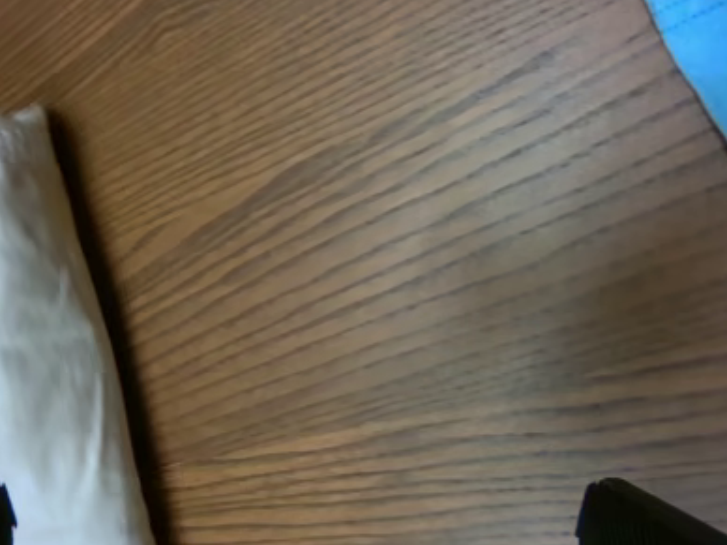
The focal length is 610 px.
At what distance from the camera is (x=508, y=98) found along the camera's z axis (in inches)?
9.40

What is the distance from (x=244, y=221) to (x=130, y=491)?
15.5cm

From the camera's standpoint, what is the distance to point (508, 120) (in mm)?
240

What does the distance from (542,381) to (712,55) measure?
127 mm

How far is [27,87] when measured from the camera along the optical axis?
1.018ft

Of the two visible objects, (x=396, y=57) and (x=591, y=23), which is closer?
(x=591, y=23)

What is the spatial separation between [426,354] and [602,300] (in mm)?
71

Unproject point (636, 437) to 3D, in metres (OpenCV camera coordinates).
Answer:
(0.102, 0.063, 0.241)

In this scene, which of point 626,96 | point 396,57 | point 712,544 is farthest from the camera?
point 396,57

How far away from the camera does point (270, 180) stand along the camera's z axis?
10.76 inches

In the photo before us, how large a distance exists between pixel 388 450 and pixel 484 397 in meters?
0.050

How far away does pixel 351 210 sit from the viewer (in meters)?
0.263

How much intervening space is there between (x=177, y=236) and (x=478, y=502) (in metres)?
0.185

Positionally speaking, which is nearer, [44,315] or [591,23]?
[591,23]

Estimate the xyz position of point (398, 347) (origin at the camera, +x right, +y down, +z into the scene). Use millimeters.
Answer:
(14, 32, 265)

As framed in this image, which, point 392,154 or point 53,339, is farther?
point 53,339

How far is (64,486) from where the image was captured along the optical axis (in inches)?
11.49

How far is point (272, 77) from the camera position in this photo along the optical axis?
0.267m

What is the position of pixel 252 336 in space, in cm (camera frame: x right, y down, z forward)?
(-5.4, 3.1, 28.7)

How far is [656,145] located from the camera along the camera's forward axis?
226 mm

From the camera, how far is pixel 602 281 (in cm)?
23.7

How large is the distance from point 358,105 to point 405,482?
165 mm

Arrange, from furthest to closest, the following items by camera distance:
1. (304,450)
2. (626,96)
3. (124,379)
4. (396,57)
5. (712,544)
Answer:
(124,379)
(304,450)
(396,57)
(626,96)
(712,544)
